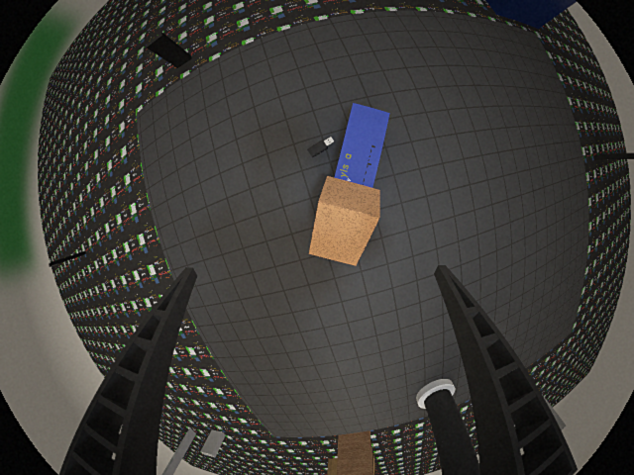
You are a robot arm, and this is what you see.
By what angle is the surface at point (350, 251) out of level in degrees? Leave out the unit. 38
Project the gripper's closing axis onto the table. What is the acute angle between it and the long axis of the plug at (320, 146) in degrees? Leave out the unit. 32
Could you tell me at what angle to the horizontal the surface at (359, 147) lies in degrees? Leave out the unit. 0
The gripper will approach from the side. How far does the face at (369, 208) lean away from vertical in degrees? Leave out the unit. 38
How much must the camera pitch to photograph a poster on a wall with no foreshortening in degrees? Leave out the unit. 78
